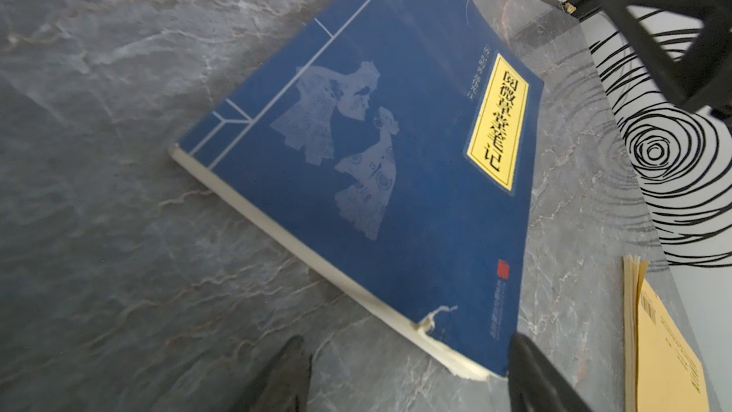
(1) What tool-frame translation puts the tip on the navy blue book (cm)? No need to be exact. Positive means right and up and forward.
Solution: (-2, +3, +5)
